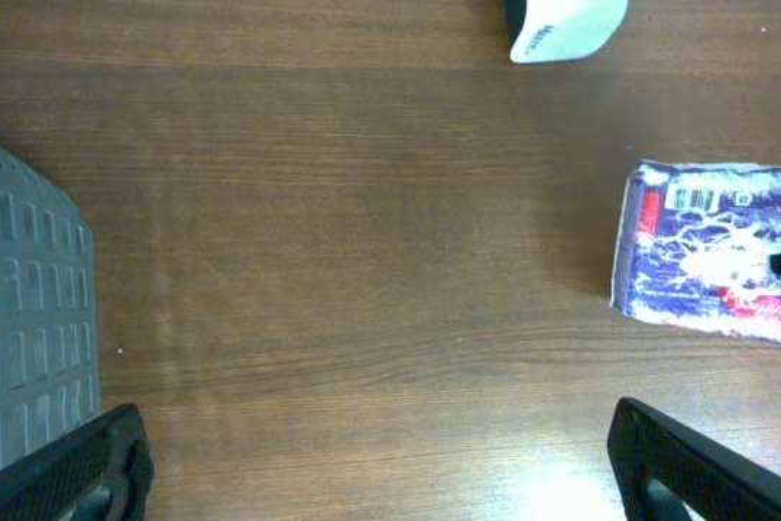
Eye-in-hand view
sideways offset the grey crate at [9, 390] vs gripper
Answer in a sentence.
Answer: Measured left/right from the fingertips, the grey crate sits 18.3 cm left.
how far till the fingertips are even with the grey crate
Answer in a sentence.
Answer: The forward offset of the grey crate from the gripper's fingertips along the tool axis is 10.6 cm.
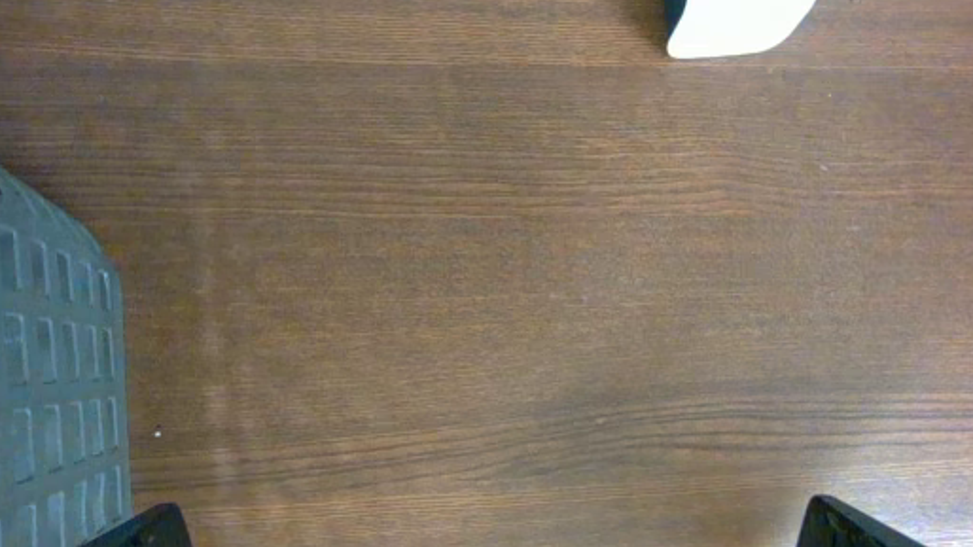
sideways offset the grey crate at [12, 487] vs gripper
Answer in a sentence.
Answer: Measured left/right from the fingertips, the grey crate sits 18.3 cm left.
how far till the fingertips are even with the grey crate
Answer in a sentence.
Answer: The forward offset of the grey crate from the gripper's fingertips along the tool axis is 10.6 cm.
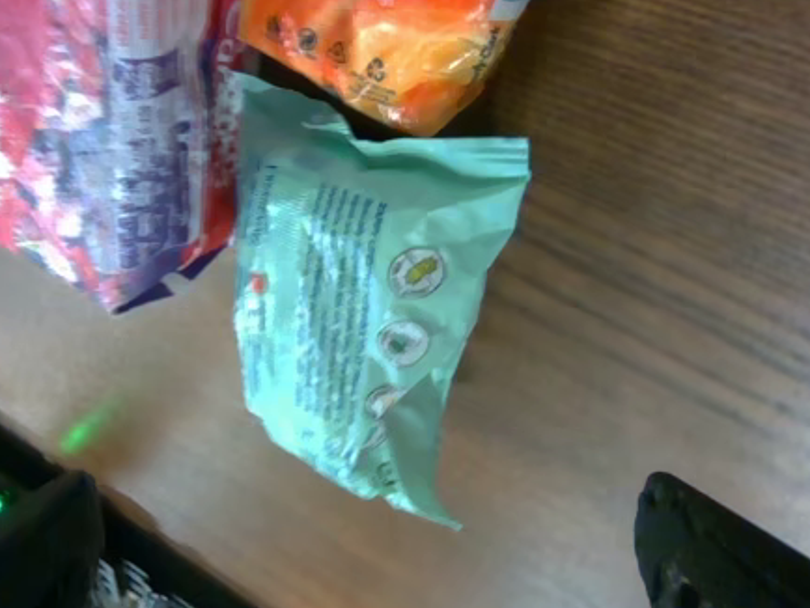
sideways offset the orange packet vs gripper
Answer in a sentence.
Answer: Measured left/right from the fingertips, the orange packet sits 0.5 cm right.
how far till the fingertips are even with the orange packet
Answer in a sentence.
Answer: The forward offset of the orange packet from the gripper's fingertips along the tool axis is 5.5 cm.
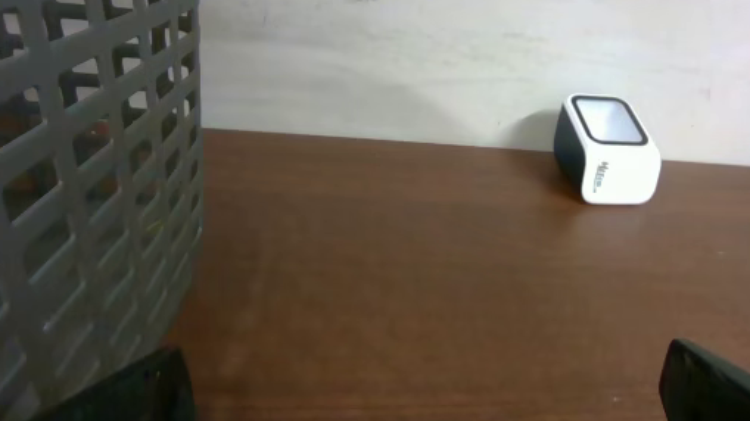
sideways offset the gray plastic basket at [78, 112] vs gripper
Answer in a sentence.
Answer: Measured left/right from the fingertips, the gray plastic basket sits 12.5 cm left.
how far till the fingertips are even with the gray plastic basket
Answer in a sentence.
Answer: The forward offset of the gray plastic basket from the gripper's fingertips along the tool axis is 9.5 cm.
